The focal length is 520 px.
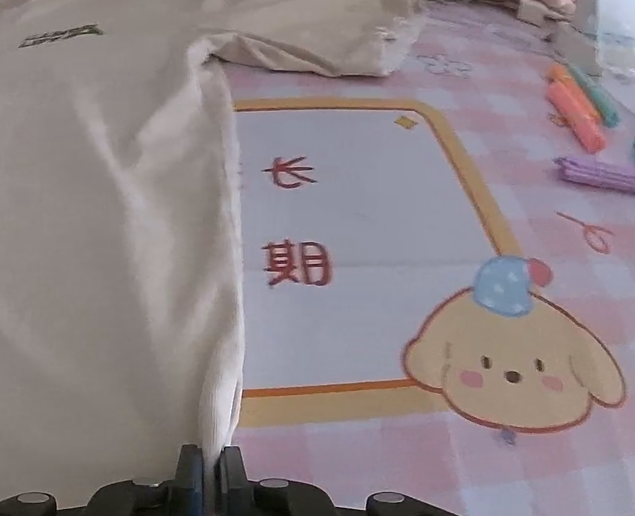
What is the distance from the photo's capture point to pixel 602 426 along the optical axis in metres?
0.186

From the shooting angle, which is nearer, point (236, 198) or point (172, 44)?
point (236, 198)

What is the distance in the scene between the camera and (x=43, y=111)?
11.94 inches

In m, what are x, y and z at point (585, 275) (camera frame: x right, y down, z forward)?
(0.137, 0.004, 0.242)

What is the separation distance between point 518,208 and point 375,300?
11.1 cm

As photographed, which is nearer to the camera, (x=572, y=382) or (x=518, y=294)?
(x=572, y=382)

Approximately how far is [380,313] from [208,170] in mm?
113

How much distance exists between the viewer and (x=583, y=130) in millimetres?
329

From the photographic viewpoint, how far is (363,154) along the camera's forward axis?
288mm

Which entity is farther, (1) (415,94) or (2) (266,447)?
(1) (415,94)

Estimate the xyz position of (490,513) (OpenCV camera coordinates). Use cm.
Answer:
(6.4, 8.3, 15.9)

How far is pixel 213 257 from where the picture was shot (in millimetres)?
214

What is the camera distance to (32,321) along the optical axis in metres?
0.193

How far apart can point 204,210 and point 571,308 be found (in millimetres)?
177

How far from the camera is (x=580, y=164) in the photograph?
28.7 cm

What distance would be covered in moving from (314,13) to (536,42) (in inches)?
8.68

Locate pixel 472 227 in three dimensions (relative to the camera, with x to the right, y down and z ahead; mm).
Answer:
(78, -16, 256)

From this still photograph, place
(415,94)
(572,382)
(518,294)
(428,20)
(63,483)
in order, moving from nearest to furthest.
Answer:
(63,483) < (572,382) < (518,294) < (415,94) < (428,20)

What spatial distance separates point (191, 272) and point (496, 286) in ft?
0.441

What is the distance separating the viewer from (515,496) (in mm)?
164

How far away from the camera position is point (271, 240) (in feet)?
0.775

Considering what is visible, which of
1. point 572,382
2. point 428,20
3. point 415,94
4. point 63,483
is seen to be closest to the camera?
point 63,483

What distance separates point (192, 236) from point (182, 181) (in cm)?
4.2
